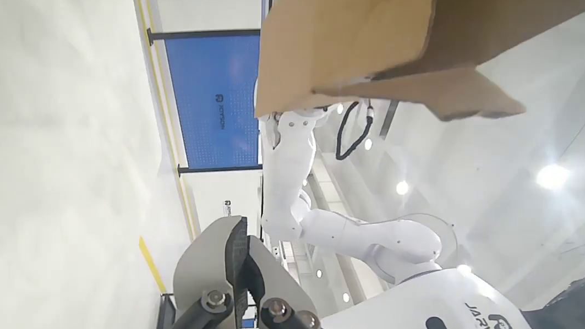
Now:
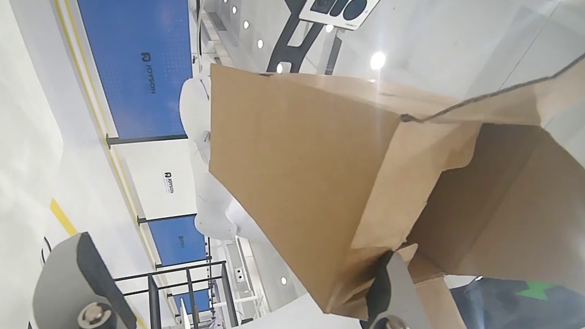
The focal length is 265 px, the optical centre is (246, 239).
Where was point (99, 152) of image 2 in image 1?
[171, 180]
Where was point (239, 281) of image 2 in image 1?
hidden
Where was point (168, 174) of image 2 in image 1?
[227, 202]
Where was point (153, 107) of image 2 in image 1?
[220, 141]
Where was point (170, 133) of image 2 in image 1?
[233, 165]
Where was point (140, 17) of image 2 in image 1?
[216, 64]
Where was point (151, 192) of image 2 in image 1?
[211, 218]
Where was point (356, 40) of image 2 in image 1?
hidden
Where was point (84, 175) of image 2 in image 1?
[156, 197]
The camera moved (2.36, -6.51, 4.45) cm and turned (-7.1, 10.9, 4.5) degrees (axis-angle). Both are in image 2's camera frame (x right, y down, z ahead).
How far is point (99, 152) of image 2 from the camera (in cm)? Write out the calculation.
Match in image 1: (171, 180)
Lens distortion: small
Without the rotation = (171, 180) rotated by (7.1, -10.9, -4.5) degrees = (102, 147)
Parallax in y = 147 − 152 = -5 px, too small to triangulate
Depth by eye ≈ 267.9 cm
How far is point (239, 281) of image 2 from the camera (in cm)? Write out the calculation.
Match in image 1: hidden, so can't triangulate
Depth by eye ≈ 525.1 cm
